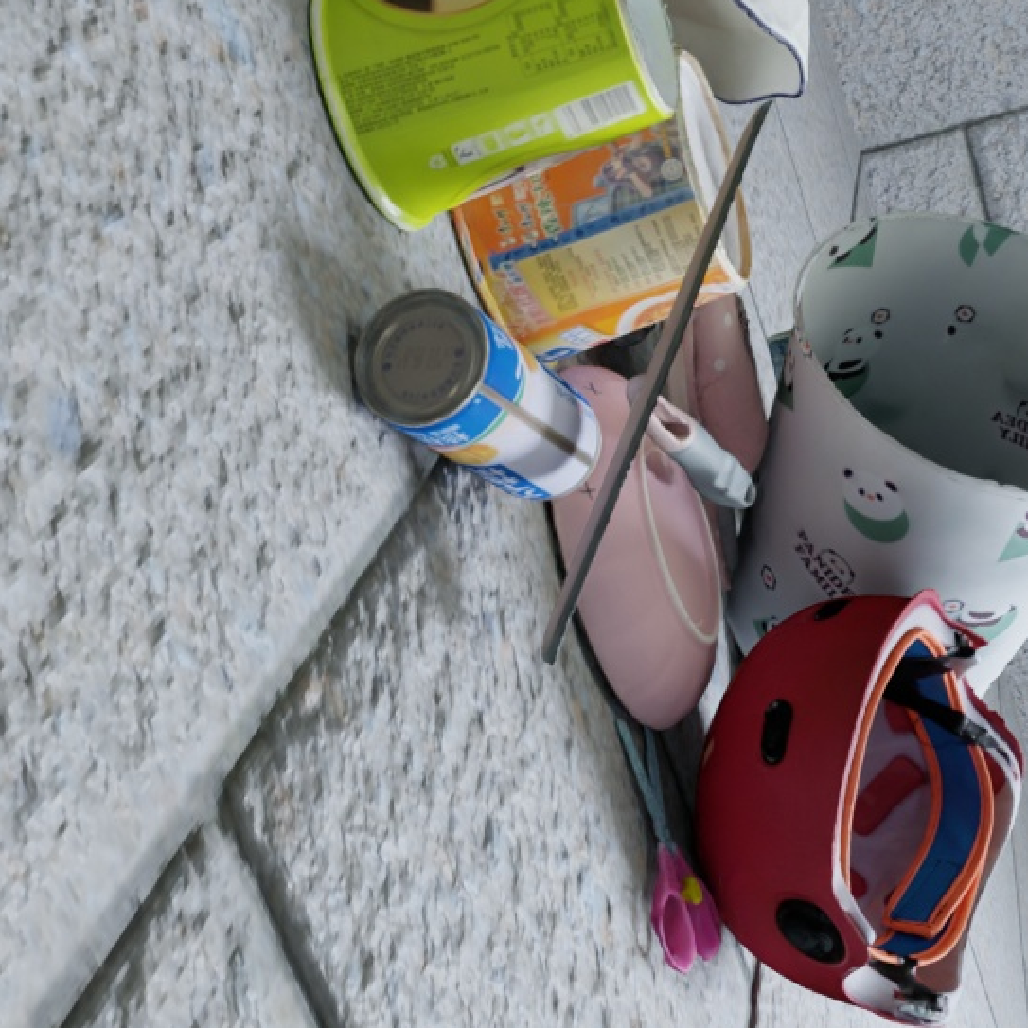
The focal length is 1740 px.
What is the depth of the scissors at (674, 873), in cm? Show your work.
Opposite edges: (615, 714), (698, 962)
Actual span across the view: about 12.6 cm
Span in pixels = sqrt((698 - 615)^2 + (962 - 714)^2) = 262 px
Distance from the camera = focal length * actual span / span in pixels = 1740 * 12.6 / 262 = 83.7 cm
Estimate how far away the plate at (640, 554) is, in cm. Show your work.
Opposite edges: (576, 365), (679, 723)
Actual span across the view: about 19.2 cm
Span in pixels = sqrt((679 - 576)^2 + (723 - 365)^2) = 373 px
Distance from the camera = focal length * actual span / span in pixels = 1740 * 19.2 / 373 = 89.6 cm
